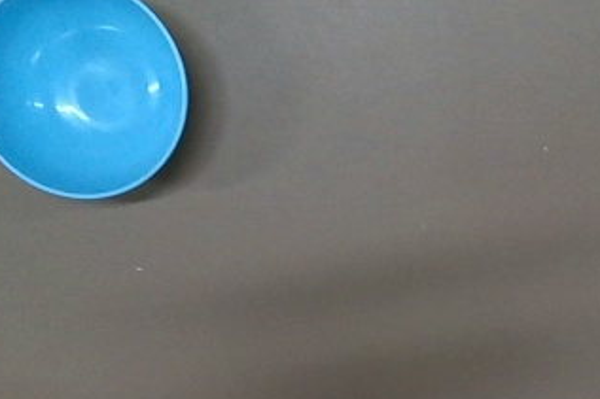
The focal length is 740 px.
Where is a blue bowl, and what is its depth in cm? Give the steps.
Pixel: (76, 82)
Edges: (1, 160), (151, 10)
Apparent size = √((151 - 1)² + (160 - 10)²) = 212 px
True size ≈ 13.6 cm
Depth = focal length × true size / apparent size = 740 × 13.6 / 212 = 47.5 cm
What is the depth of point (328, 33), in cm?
50.0
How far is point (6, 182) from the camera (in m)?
0.52
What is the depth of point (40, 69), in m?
0.48
